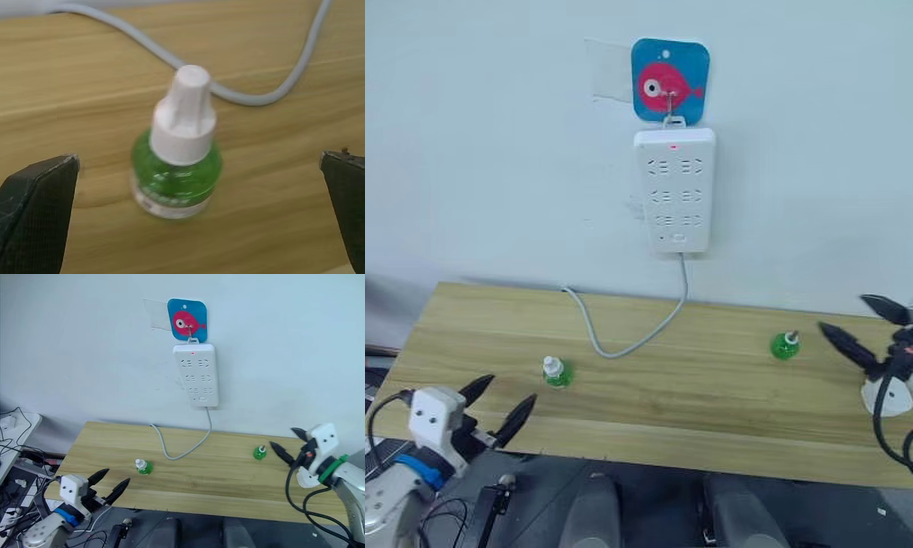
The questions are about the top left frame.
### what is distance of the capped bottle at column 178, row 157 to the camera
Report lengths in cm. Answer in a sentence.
From the viewpoint of this photo, the capped bottle at column 178, row 157 is 14.7 centimeters away.

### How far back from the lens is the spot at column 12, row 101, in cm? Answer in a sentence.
The spot at column 12, row 101 sits 21.9 centimeters from the camera.

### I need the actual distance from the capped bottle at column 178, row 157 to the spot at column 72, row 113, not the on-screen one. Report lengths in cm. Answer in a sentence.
distance from the capped bottle at column 178, row 157 to the spot at column 72, row 113 is roughly 10.2 centimeters

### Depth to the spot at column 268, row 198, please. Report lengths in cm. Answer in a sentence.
The camera is separated from the spot at column 268, row 198 by 19.5 centimeters.

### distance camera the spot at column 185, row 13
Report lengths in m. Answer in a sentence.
Seen from the camera, the spot at column 185, row 13 lies at a depth of 0.307 meters.

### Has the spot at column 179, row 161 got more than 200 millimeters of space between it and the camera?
no

